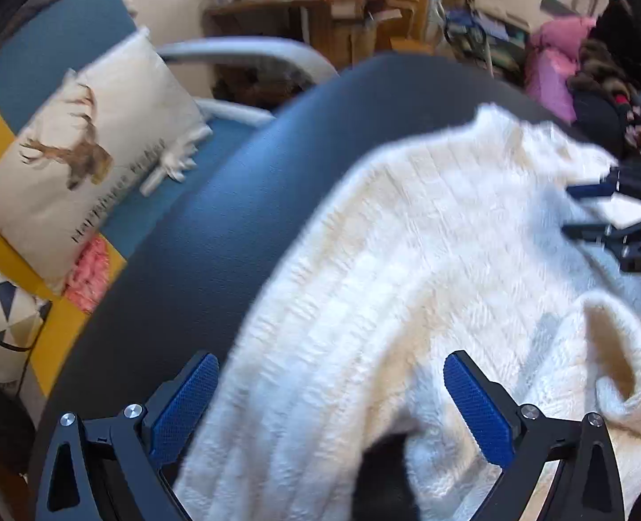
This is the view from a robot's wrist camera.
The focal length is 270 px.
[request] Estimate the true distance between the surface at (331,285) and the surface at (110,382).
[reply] 152 mm
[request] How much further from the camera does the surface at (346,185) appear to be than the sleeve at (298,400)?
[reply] 49 mm
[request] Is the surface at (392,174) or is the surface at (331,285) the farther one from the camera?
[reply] the surface at (392,174)
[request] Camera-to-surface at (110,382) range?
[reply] 121 mm
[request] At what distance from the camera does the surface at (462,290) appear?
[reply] 131 mm
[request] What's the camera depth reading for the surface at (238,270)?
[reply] 147 mm
